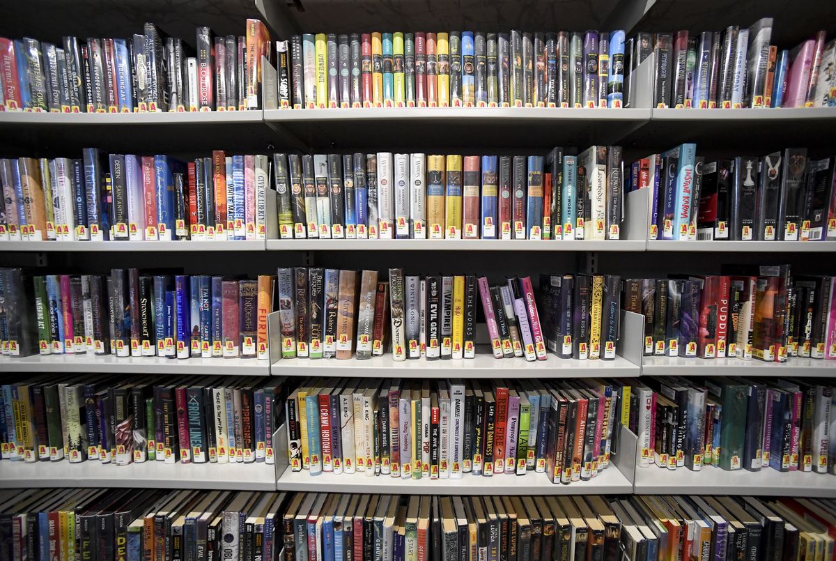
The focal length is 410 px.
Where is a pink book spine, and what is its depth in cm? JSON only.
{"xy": [250, 196], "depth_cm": 98.4}
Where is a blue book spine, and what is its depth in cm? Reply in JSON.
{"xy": [684, 189], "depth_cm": 96.4}
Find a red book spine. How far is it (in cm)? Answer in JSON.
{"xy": [500, 429], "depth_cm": 100.9}
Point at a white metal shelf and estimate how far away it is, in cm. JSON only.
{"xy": [451, 246], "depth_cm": 95.6}
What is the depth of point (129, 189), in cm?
99.5
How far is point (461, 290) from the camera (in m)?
0.996
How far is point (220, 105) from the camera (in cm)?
98.3
